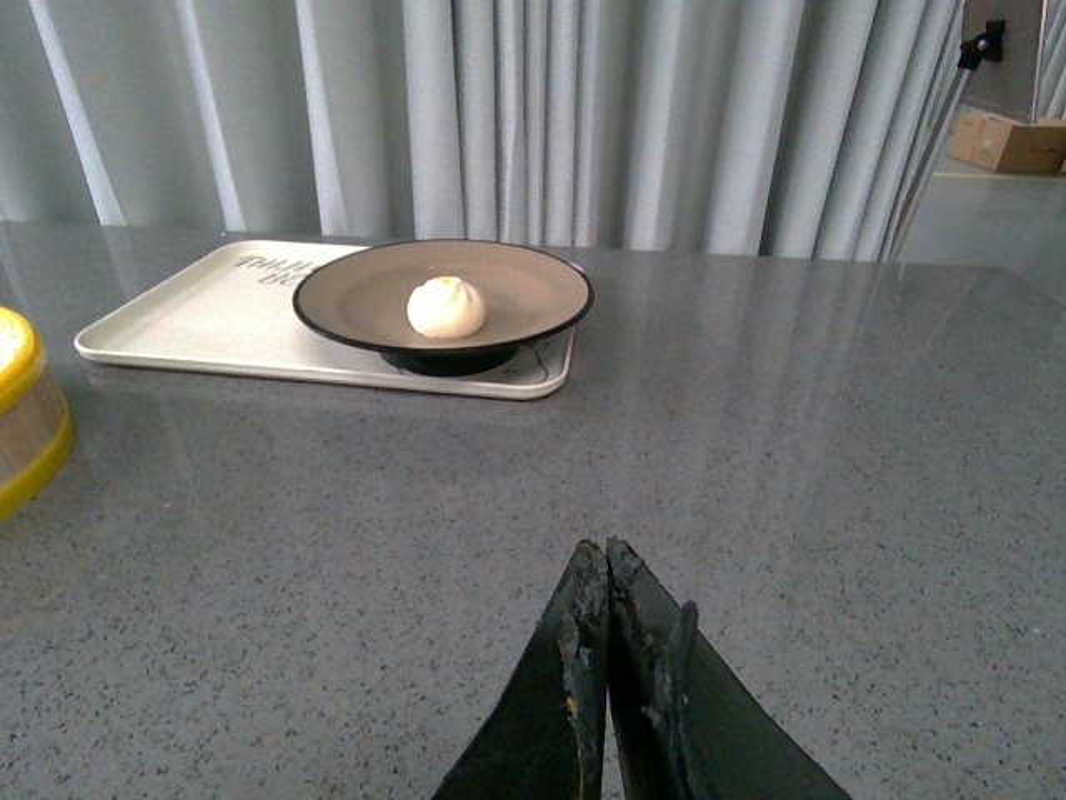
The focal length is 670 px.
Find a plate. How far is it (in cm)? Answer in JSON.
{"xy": [350, 300], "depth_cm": 51.8}
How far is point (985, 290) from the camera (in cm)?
66.3
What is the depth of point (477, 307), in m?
0.478
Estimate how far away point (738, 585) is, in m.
0.318
